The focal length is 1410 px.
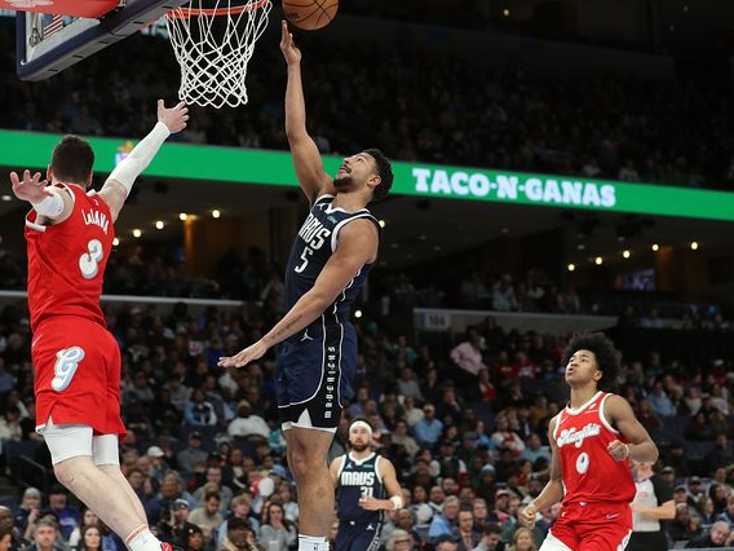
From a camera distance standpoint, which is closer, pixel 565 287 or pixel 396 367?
pixel 396 367

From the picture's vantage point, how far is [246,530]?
12950 mm

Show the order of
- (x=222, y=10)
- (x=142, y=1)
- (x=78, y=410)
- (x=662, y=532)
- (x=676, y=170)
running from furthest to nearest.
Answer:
1. (x=676, y=170)
2. (x=662, y=532)
3. (x=222, y=10)
4. (x=142, y=1)
5. (x=78, y=410)

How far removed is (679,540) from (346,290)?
39.4 ft

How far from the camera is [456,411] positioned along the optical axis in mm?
23370

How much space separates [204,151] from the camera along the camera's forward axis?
84.2ft

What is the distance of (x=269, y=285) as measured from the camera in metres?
26.4

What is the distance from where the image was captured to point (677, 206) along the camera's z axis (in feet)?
101

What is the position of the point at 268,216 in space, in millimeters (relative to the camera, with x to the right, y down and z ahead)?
(-2198, -1307, 31252)

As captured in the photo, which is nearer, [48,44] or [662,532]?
[48,44]

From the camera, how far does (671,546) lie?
1737 centimetres

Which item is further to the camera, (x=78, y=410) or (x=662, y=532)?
(x=662, y=532)

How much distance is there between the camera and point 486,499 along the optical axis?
64.2ft

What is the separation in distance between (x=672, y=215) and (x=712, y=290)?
27.1 feet

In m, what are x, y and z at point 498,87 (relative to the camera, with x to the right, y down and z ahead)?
(3.08, -4.42, 33.24)

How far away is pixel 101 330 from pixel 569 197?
905 inches

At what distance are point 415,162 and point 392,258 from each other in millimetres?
10474

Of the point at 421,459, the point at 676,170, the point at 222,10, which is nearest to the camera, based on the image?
the point at 222,10

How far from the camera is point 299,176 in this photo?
24.5 ft

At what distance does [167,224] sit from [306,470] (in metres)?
26.3

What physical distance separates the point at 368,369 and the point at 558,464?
51.0 ft

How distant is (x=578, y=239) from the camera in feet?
121

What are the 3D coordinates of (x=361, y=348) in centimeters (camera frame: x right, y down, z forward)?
(-11, 132, 2551)
